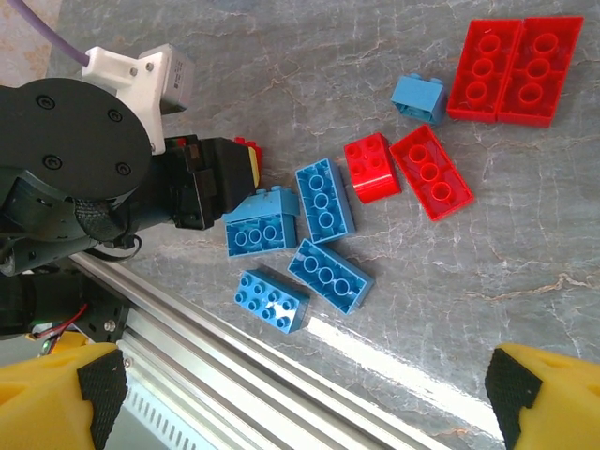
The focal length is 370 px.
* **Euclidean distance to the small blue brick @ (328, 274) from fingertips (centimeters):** 20.7
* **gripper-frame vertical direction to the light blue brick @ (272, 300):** down
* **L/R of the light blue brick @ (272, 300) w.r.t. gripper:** left
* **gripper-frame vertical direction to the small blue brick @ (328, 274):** down
